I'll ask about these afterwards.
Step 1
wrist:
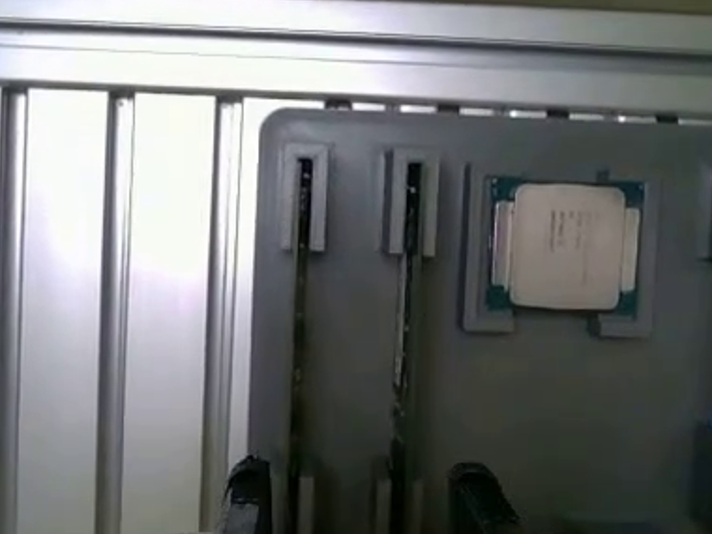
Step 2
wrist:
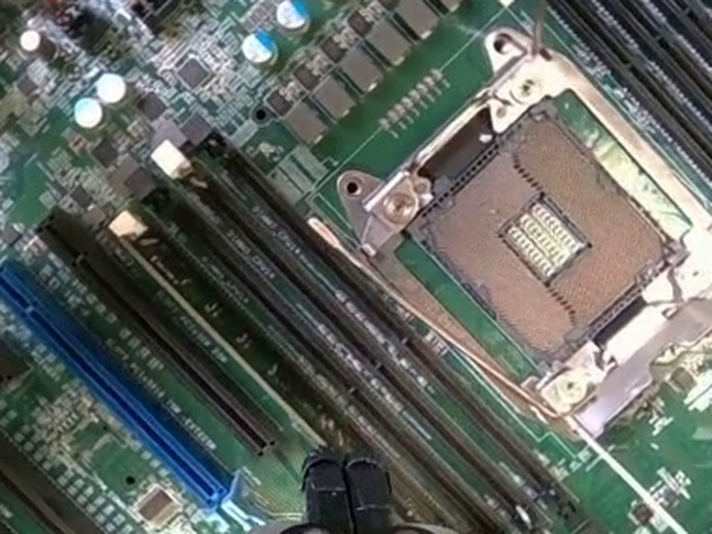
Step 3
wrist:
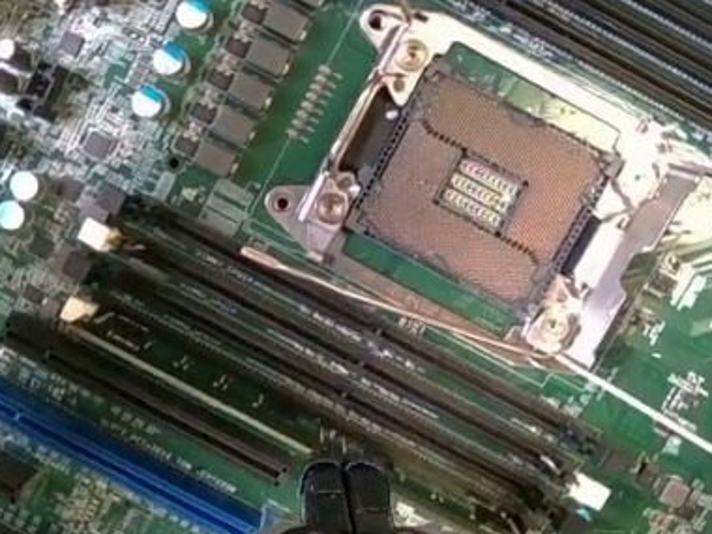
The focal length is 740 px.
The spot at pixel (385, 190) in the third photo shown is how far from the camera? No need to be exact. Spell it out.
Twenty-one centimetres.
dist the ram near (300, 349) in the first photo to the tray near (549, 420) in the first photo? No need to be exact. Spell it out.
Nine centimetres.
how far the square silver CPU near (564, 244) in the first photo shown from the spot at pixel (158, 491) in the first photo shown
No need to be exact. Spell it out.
Seventeen centimetres.
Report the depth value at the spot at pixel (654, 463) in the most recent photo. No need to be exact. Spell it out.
Twenty-two centimetres.
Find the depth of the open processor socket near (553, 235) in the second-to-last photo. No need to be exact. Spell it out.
Twenty-one centimetres.
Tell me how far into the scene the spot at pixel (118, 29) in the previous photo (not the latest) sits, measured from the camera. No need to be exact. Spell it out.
Twenty centimetres.
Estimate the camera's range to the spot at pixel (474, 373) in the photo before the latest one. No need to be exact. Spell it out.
Twenty-two centimetres.
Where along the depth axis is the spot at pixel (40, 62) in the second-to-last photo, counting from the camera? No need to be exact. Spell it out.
Twenty centimetres.
